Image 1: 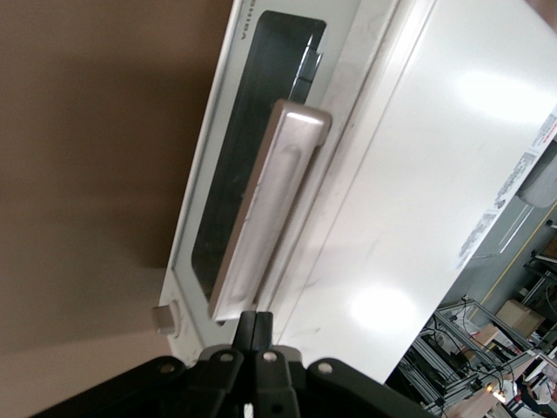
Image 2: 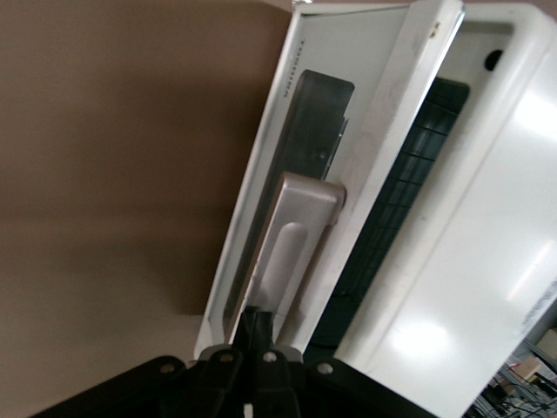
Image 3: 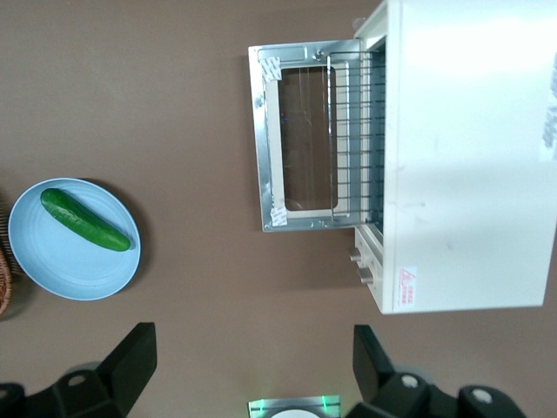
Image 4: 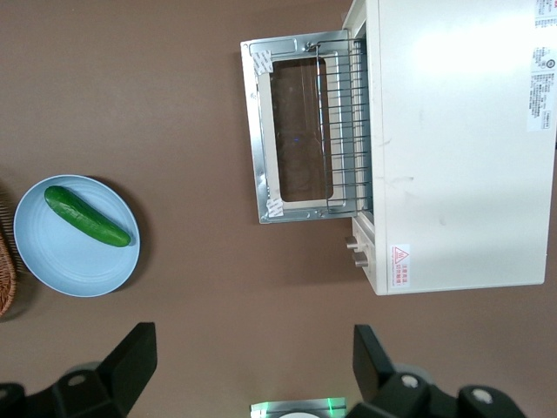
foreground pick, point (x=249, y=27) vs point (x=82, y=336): point (x=249, y=27)
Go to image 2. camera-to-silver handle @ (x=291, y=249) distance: 5.7in
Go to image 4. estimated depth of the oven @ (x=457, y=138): 14.3in
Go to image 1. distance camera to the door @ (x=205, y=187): 11.9in
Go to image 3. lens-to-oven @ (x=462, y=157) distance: 14.2in
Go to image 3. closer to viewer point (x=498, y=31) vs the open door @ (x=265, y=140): point (x=498, y=31)
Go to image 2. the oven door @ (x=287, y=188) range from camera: 5.2in
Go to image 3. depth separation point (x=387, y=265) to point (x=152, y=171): 6.6in
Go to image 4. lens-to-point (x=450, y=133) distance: 14.3in
